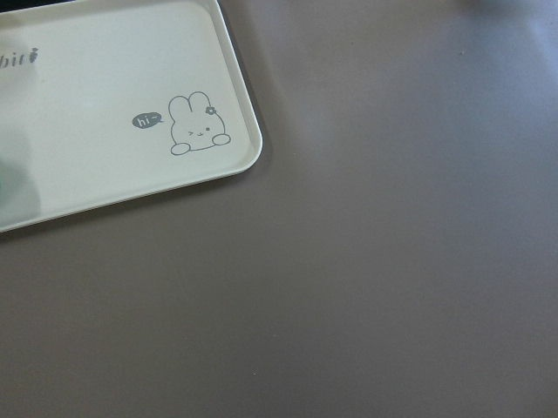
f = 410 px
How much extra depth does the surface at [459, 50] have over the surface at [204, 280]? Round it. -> 10 centimeters.
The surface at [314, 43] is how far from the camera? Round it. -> 45 centimeters.
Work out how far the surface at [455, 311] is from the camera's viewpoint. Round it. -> 39 centimeters.
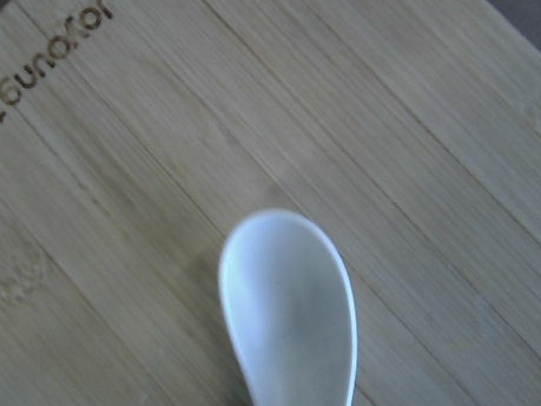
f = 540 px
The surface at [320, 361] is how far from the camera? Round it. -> 15 centimeters.
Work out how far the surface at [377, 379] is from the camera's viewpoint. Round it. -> 16 centimeters.
